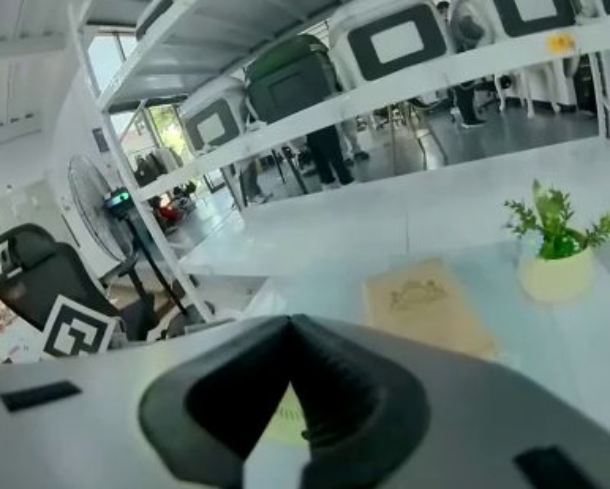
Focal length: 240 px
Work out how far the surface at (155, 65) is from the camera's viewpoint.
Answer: about 61.7 centimetres
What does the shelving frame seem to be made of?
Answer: White-painted metal
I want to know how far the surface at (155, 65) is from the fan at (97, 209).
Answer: about 107.8 centimetres
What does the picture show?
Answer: A wide-angle view past a dark gripper shows a pale tabletop with a potted plant and a flat tan item, with white shelving, bins, a fan, an office chair and people beyond.
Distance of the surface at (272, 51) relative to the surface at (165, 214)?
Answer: about 401.8 centimetres
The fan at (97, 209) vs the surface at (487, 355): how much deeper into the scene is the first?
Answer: about 94.9 centimetres
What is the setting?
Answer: It looks like a bright indoor workspace or lab.
